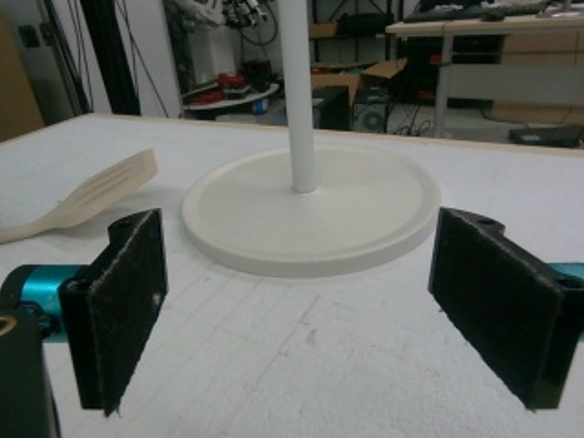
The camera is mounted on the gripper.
camera to pixel x=236, y=170 longer than camera to pixel x=311, y=391?
Yes
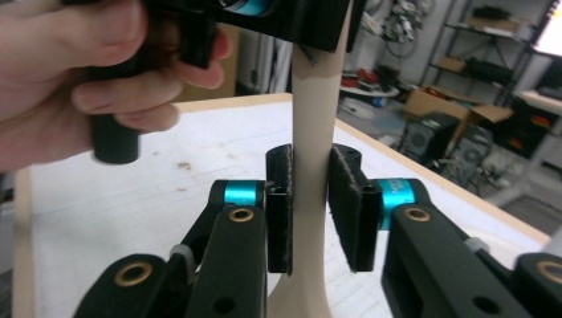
camera to pixel x=88, y=107 longer than camera to pixel x=346, y=84?
No
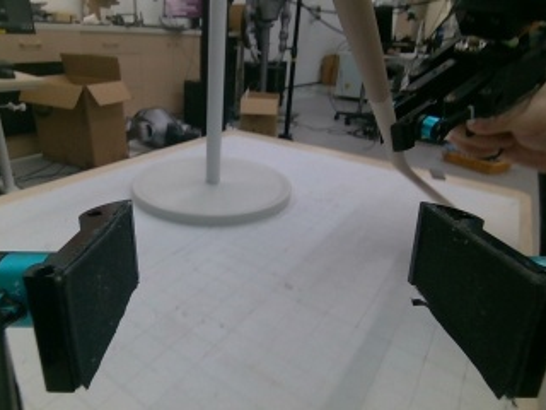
camera to pixel x=94, y=46 longer than camera to pixel x=209, y=392?
Yes
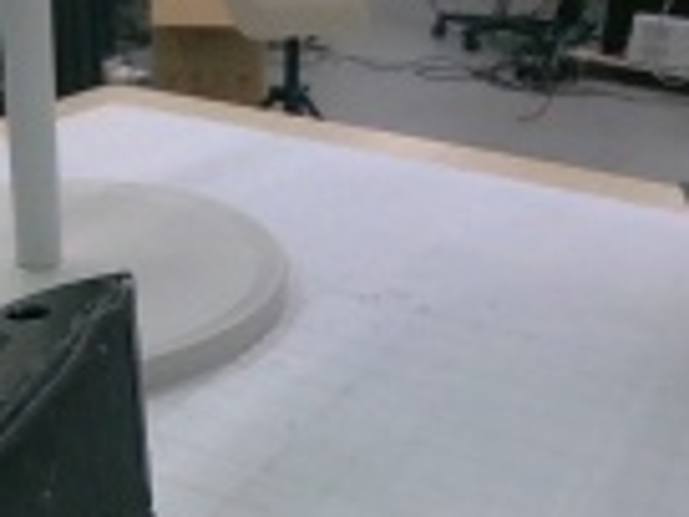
camera to pixel x=681, y=12 longer than camera to pixel x=12, y=93?
Yes
